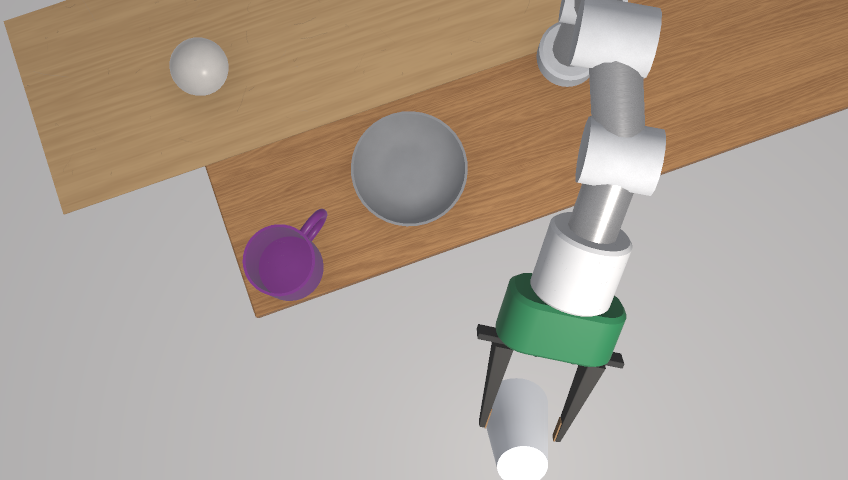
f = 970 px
the point at (92, 62) range from camera: 115 cm
estimated 3D distance, the bowl seen at (409, 168) to the ball seen at (199, 66): 27 cm
real distance the mug seen at (285, 259) to the cup seen at (519, 430): 38 cm
